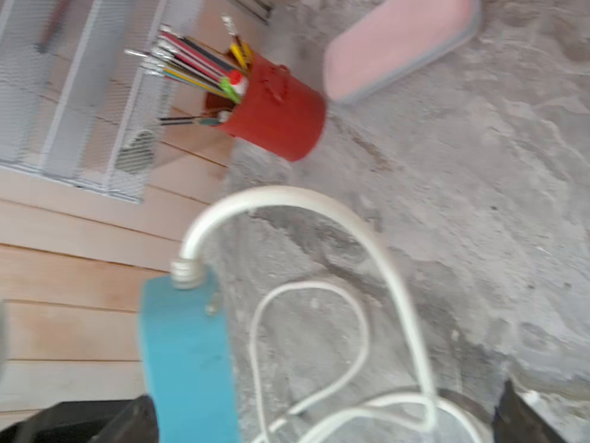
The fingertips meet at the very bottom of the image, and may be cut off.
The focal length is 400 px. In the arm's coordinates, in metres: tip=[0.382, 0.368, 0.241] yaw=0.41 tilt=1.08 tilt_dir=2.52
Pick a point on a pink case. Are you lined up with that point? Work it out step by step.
Pink case: at (428, 20)
Where the gripper would land if lowered straight down: (582, 391)
Offset right in the picture ≈ -0.054 m
Offset up in the picture ≈ 0.283 m
Picture right, in the arm's axes = (cos(yaw), sin(yaw)) = (cos(0.41), sin(0.41)) = (0.917, 0.399)
Picture up, in the arm's axes = (-sin(yaw), cos(yaw)) = (-0.399, 0.917)
Move = offset right × picture right + offset up × picture up = -0.054 × (0.917, 0.399) + 0.283 × (-0.399, 0.917) = (-0.162, 0.238) m
Target = tip + move = (0.382, 0.368) + (-0.162, 0.238) = (0.220, 0.606) m
Length of the move = √((-0.162)² + 0.238²) = 0.288 m
Lined up (within 0.02 m)? 0.288 ≥ 0.02, so no
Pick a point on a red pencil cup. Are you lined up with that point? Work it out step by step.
Red pencil cup: at (278, 114)
Where the gripper would land if lowered straight down: (582, 391)
Offset right in the picture ≈ -0.231 m
Offset up in the picture ≈ 0.255 m
Picture right, in the arm's axes = (cos(yaw), sin(yaw)) = (cos(0.41), sin(0.41)) = (0.917, 0.399)
Picture up, in the arm's axes = (-sin(yaw), cos(yaw)) = (-0.399, 0.917)
Move = offset right × picture right + offset up × picture up = -0.231 × (0.917, 0.399) + 0.255 × (-0.399, 0.917) = (-0.314, 0.142) m
Target = tip + move = (0.382, 0.368) + (-0.314, 0.142) = (0.068, 0.510) m
Length of the move = √((-0.314)² + 0.142²) = 0.345 m
Lined up (within 0.02 m)? 0.345 ≥ 0.02, so no
